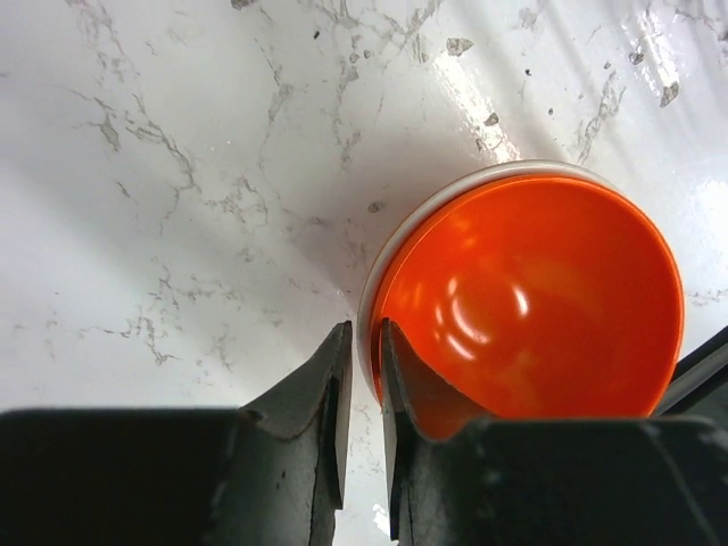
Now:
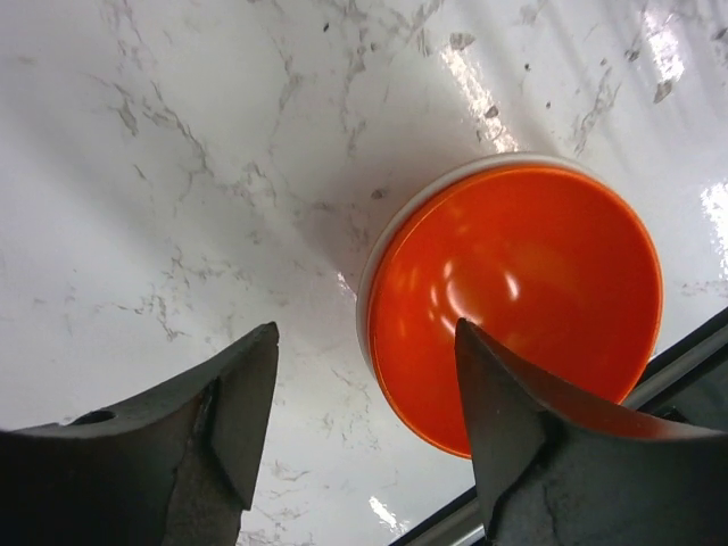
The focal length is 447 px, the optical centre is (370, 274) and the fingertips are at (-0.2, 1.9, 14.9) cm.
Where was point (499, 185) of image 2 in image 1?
[506, 197]
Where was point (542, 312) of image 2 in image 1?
[554, 328]
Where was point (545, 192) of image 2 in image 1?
[552, 204]
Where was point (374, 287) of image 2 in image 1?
[376, 305]
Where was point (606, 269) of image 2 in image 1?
[618, 282]
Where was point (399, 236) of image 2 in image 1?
[402, 251]
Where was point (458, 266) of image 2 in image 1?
[464, 282]
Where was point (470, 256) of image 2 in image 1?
[476, 271]
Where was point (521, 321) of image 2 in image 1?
[532, 338]
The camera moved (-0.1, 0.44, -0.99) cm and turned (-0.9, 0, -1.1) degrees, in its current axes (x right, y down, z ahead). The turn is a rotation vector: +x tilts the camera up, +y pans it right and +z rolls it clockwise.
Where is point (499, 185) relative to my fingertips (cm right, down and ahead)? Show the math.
Same point in image 1: (506, 197)
Lens distortion: small
With the camera's turn undone = (506, 197) rotated by (0.9, 0, 1.1) degrees = (508, 192)
Shift in x = 508 - 499 = 9 px, too small to triangulate
Depth: about 16.2 cm
Right of the camera = (x - centre x) * depth / focal length = (499 - 370) * 16.2 / 447 = 4.7 cm
Down from the camera = (y - centre y) * depth / focal length = (185 - 274) * 16.2 / 447 = -3.2 cm
Offset = (right, down, depth) - fingertips = (4.7, -3.2, 16.2) - (-0.2, 1.9, 14.9) = (4.9, -5.1, 1.3) cm
Between the fingers? no
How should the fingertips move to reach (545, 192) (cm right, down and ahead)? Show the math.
Same point in image 1: (552, 204)
Lens distortion: small
With the camera's turn undone = (552, 204) rotated by (0.9, 0, 1.1) degrees = (554, 200)
Shift in x = 554 - 545 = 9 px, too small to triangulate
Depth: about 16.1 cm
Right of the camera = (x - centre x) * depth / focal length = (545 - 370) * 16.1 / 447 = 6.3 cm
Down from the camera = (y - centre y) * depth / focal length = (192 - 274) * 16.1 / 447 = -3.0 cm
Offset = (right, down, depth) - fingertips = (6.3, -3.0, 16.1) - (-0.2, 1.9, 14.9) = (6.5, -4.9, 1.2) cm
Between the fingers? no
